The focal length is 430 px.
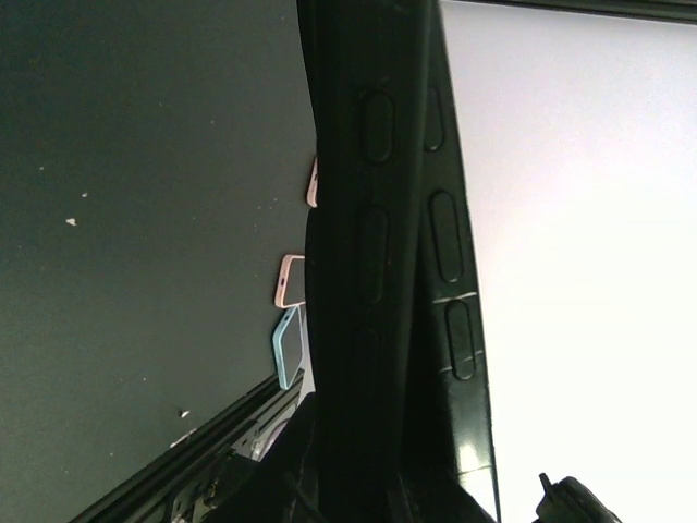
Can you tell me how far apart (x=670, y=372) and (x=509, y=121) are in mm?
488

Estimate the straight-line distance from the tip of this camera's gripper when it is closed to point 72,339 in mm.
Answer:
256

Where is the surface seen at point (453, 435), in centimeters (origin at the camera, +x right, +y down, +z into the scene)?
(1.6, 2.6, 6.4)

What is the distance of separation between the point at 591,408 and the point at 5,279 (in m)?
0.804

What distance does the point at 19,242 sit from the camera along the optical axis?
22.6 centimetres

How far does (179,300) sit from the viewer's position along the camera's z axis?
1.247ft

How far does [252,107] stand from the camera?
421 mm

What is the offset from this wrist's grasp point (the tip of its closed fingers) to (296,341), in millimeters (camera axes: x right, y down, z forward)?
(-88, 92, 608)

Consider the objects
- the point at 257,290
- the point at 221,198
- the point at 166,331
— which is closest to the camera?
the point at 166,331

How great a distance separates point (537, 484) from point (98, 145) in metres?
0.289

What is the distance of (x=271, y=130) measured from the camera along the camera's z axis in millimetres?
471

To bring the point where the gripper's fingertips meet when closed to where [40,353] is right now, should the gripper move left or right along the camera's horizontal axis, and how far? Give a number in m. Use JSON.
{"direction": "left", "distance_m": 0.187}

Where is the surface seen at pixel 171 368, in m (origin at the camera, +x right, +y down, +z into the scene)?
(-0.165, 0.096, 0.395)

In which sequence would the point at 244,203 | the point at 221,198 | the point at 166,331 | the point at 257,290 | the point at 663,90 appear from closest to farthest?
1. the point at 166,331
2. the point at 221,198
3. the point at 244,203
4. the point at 257,290
5. the point at 663,90

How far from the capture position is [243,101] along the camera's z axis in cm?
40.3

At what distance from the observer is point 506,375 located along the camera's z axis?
29.39 inches

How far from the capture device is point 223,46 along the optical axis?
1.160 feet

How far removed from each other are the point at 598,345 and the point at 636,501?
26.9 centimetres

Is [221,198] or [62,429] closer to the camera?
[62,429]

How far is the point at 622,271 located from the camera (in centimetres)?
69.6

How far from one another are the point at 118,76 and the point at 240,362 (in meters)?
0.364

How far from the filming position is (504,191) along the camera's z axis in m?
0.732

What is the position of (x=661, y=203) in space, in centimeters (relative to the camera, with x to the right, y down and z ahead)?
(49.8, -9.9, 67.7)

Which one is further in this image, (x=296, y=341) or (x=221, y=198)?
(x=296, y=341)

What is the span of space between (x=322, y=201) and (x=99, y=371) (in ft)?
1.053

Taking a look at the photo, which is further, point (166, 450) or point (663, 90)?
point (663, 90)

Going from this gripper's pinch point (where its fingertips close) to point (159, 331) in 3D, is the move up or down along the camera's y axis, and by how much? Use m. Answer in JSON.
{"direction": "down", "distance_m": 0.024}
